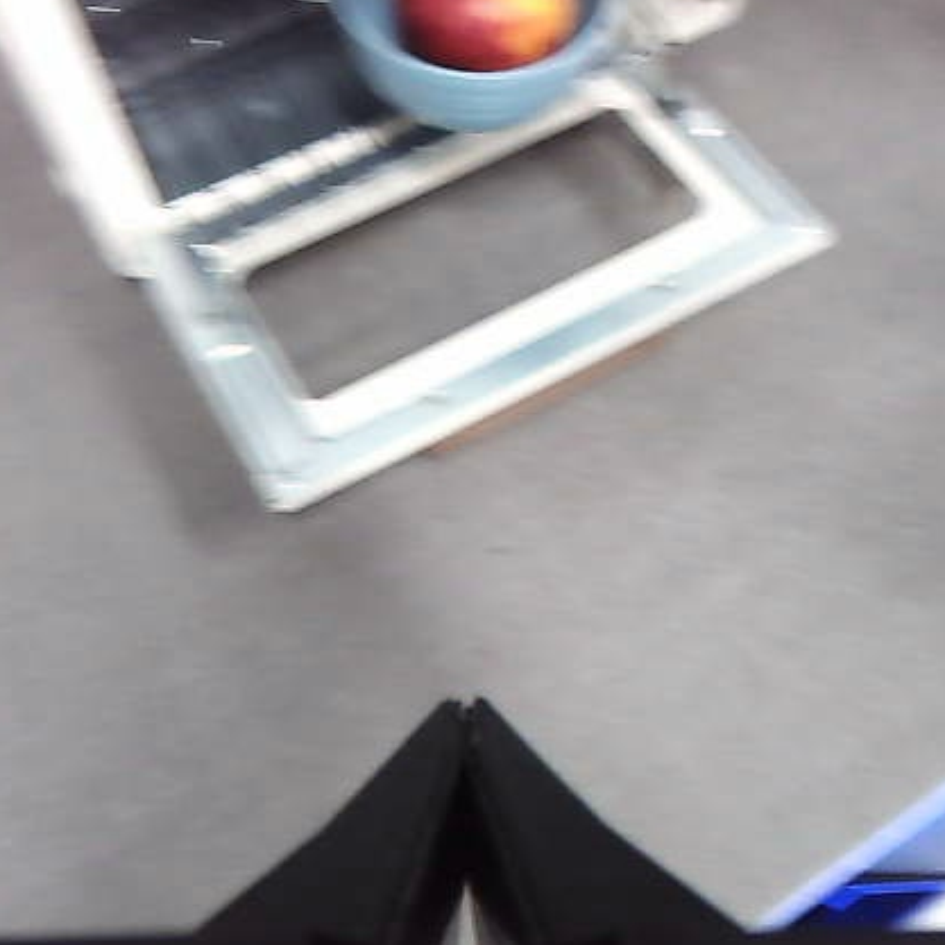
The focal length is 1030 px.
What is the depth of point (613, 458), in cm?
48.6
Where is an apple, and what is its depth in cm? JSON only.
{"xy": [458, 23], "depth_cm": 47.7}
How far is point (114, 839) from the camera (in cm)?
41.8
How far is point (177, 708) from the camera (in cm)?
44.0
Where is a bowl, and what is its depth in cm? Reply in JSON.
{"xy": [449, 98], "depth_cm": 46.1}
